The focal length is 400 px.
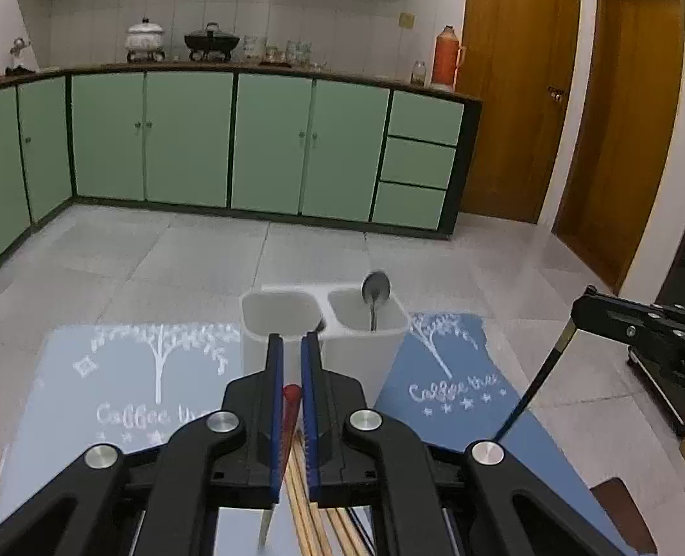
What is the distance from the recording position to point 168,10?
1.795 meters

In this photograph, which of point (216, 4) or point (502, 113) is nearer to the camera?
point (216, 4)

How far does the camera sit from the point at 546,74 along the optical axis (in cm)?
215.1

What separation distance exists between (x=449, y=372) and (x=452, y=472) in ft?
1.452

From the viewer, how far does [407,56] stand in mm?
2080

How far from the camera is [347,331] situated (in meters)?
0.333

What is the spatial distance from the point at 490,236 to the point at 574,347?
3.371 feet

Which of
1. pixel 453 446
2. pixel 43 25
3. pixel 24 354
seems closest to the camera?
pixel 453 446

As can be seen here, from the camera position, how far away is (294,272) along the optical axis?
5.345ft

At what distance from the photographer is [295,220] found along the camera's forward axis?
202.7cm

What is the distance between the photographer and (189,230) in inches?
70.68

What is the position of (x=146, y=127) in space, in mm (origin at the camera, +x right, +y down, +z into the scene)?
(-974, -747, 1691)

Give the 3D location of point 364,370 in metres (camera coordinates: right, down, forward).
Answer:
(0.022, 0.087, 0.366)

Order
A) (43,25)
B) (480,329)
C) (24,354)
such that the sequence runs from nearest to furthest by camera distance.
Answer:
(480,329)
(24,354)
(43,25)

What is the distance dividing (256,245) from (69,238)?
924mm

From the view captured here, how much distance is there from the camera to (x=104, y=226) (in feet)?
5.537

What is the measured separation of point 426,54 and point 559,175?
1.289 meters

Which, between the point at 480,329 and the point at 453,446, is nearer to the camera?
the point at 453,446

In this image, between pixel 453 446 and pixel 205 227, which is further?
pixel 205 227

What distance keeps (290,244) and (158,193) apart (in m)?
0.779

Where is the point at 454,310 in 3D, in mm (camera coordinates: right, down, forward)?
(458, 138, 1566)

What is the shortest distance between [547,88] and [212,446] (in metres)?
2.885

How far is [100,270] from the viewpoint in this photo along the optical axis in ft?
4.507
